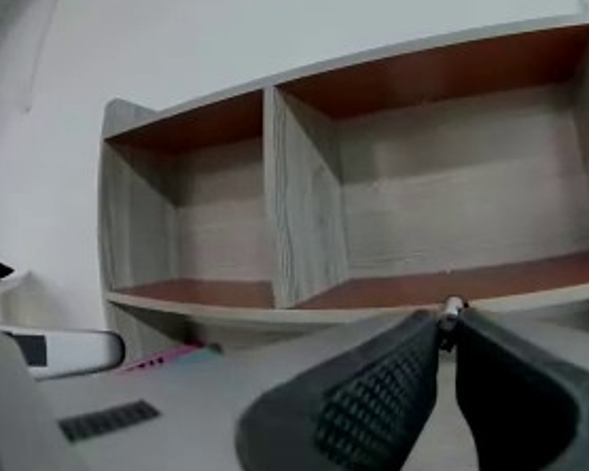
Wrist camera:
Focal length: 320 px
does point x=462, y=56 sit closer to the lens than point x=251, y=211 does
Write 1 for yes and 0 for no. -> 1
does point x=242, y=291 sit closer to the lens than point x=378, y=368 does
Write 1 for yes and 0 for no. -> 0
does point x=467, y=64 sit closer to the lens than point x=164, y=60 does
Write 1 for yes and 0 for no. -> 1
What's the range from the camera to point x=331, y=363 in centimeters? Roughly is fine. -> 8 centimetres.
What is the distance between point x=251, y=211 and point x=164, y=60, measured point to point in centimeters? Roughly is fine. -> My estimate is 38 centimetres.
